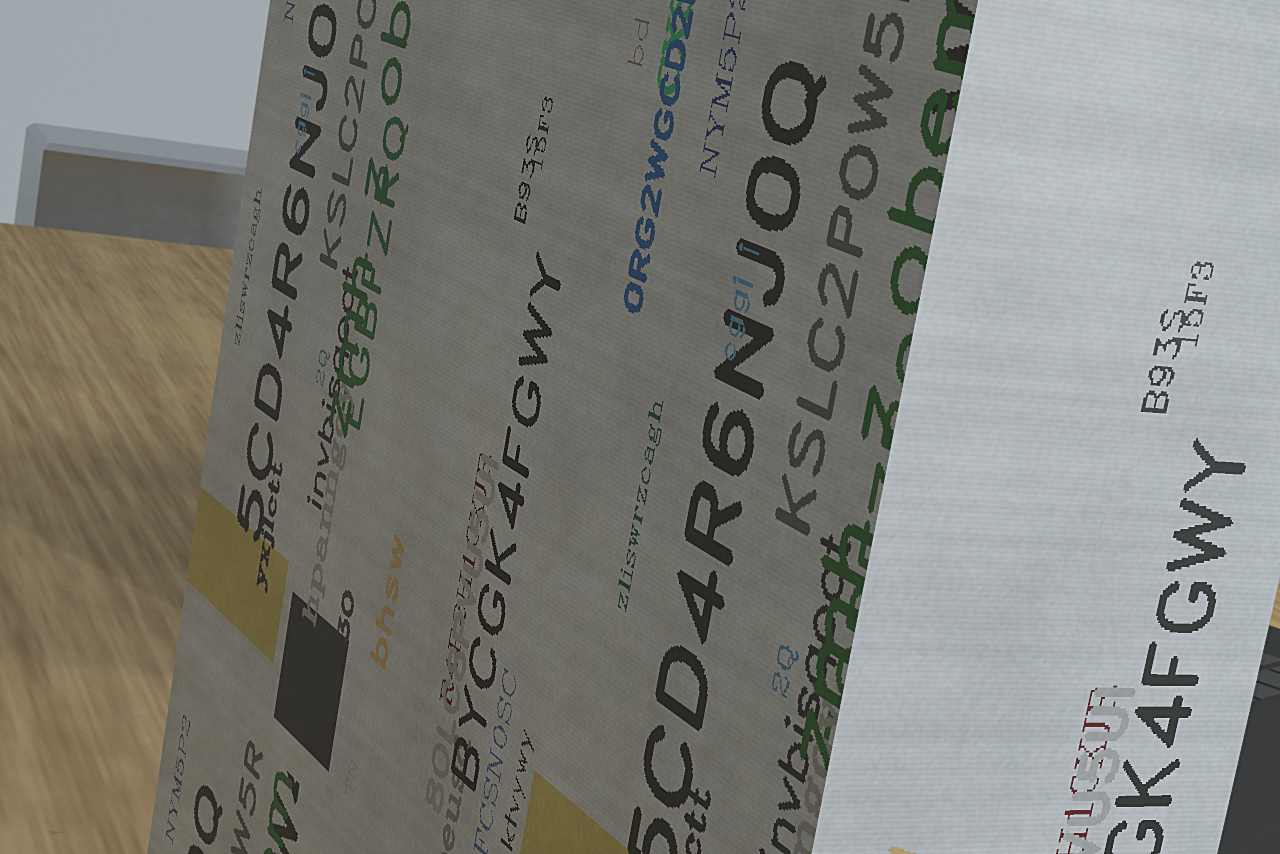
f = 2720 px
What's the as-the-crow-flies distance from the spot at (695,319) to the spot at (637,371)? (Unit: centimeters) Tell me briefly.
Just about 1.5 centimetres.
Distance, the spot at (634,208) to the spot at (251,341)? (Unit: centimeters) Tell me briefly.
About 12.8 centimetres.
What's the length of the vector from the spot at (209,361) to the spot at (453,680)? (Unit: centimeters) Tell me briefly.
About 78.1 centimetres.
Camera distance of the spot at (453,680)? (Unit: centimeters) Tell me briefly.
Estimated at 36.7 centimetres.
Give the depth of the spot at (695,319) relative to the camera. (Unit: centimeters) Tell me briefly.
31.6 centimetres.
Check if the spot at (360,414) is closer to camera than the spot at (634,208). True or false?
False
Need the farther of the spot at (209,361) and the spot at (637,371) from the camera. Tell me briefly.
It's the spot at (209,361).
